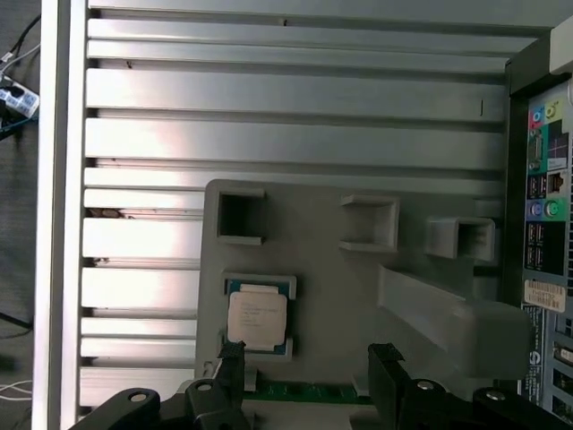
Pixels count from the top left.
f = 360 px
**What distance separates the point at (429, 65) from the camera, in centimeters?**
28.6 cm.

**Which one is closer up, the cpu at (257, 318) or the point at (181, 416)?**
Pretty sure it's the point at (181, 416).

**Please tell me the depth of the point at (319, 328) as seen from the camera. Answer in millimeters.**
278 mm or so.

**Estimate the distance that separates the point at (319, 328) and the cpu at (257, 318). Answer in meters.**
Around 0.052 m, point to point.

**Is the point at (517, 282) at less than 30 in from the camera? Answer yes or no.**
Yes.

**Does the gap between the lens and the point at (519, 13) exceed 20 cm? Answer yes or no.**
Yes.

